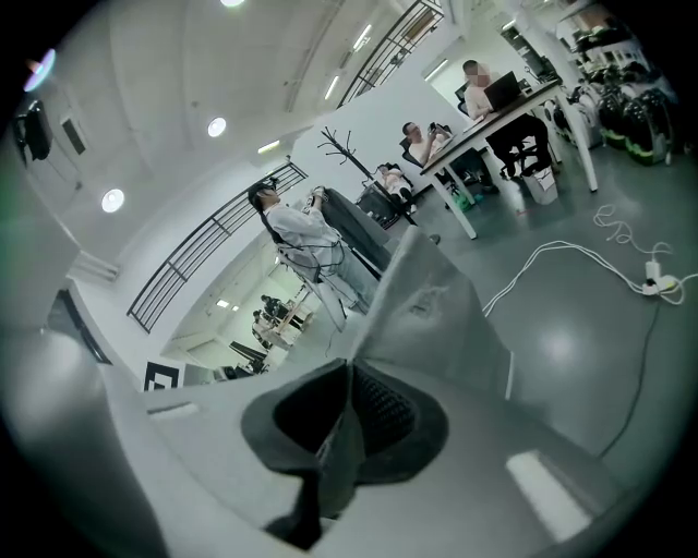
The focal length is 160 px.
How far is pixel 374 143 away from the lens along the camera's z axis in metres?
3.074

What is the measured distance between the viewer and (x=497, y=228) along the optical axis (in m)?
1.084

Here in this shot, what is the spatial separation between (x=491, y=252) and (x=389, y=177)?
3.000 metres

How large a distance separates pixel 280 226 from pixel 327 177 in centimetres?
415.0

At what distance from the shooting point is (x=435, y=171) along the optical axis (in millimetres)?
1042

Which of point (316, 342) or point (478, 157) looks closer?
point (478, 157)

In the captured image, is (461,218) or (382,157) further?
(382,157)

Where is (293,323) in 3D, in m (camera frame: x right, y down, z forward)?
(-1.497, 1.200, 4.168)

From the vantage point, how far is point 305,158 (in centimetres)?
417.6

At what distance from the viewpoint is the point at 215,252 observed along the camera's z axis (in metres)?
3.186

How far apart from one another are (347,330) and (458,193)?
2.160 m

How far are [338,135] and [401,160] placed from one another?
1647mm

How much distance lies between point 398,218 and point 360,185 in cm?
141.2

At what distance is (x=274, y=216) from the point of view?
3.486ft

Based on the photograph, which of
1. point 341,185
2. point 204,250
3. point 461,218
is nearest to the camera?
point 461,218

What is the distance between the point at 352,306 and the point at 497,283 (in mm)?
1862

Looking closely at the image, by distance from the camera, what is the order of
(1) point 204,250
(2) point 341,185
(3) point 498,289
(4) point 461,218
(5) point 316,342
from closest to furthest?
(3) point 498,289 → (4) point 461,218 → (5) point 316,342 → (1) point 204,250 → (2) point 341,185

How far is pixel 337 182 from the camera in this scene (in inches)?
168.65

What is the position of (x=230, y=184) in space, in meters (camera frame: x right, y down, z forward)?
(-3.322, -2.602, 3.620)

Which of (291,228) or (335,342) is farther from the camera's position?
(335,342)

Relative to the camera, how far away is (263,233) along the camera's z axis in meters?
3.907

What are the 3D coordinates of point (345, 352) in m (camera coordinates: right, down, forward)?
(-0.055, 0.817, 1.711)

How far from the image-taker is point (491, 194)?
4.614ft
